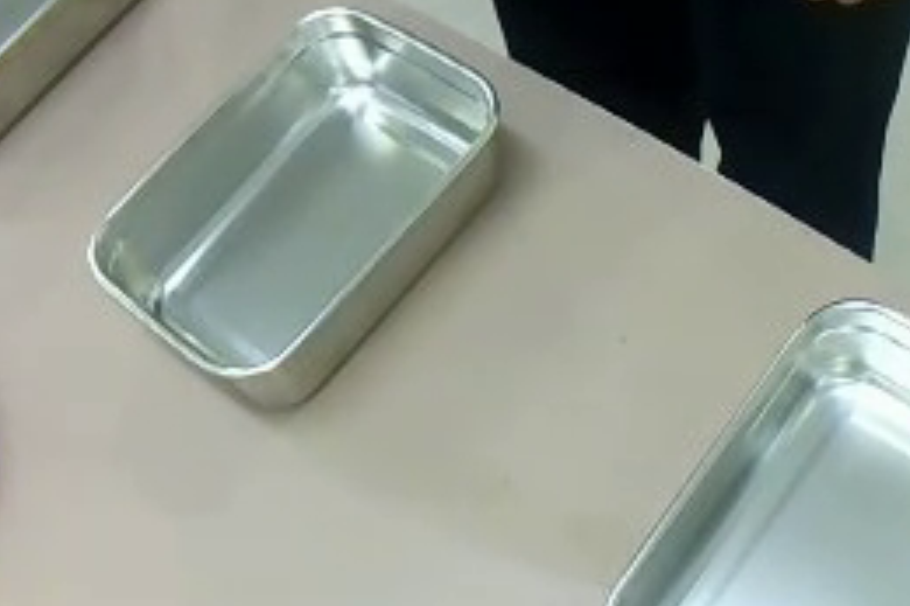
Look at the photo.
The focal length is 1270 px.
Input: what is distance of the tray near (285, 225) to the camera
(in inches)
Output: 24.5
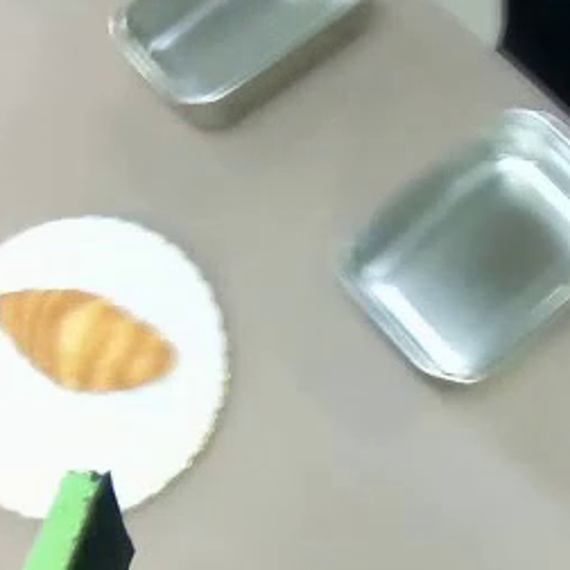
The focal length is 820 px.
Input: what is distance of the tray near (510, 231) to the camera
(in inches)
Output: 23.0
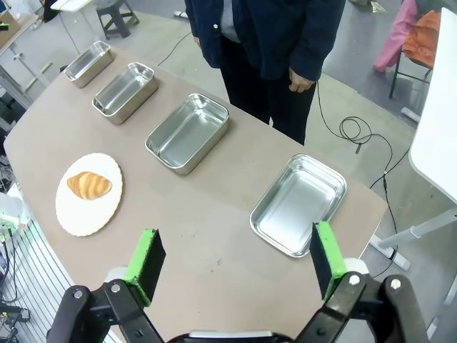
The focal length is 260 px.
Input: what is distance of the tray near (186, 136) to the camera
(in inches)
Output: 24.6
